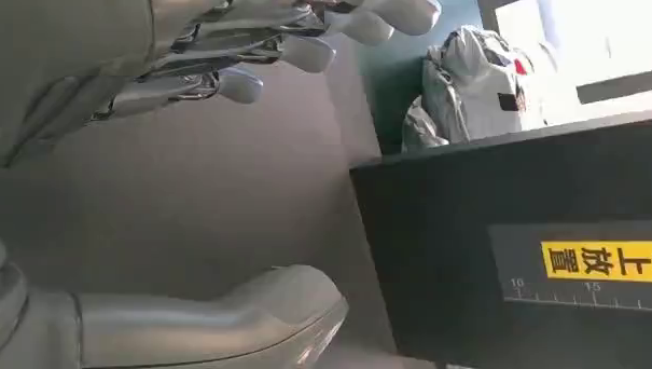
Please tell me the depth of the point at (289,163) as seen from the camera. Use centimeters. The point at (289,163) sits about 30.0 centimeters away.
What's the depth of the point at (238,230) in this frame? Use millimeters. About 260 millimeters from the camera.
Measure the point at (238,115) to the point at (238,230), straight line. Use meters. I'd say 0.068 meters.
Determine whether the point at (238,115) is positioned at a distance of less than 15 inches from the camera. yes
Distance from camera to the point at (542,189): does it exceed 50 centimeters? no
